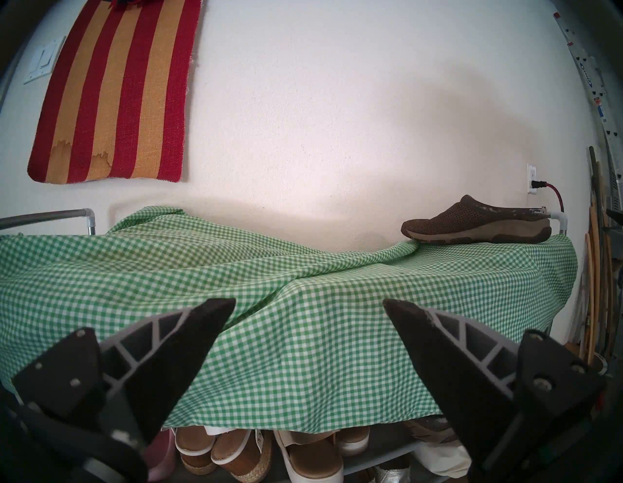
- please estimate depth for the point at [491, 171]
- roughly 68.6 cm
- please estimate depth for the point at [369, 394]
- roughly 20.4 cm
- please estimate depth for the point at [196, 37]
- roughly 43.1 cm
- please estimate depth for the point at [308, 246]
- roughly 53.6 cm
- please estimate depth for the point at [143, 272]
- roughly 17.3 cm
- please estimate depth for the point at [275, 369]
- roughly 18.3 cm
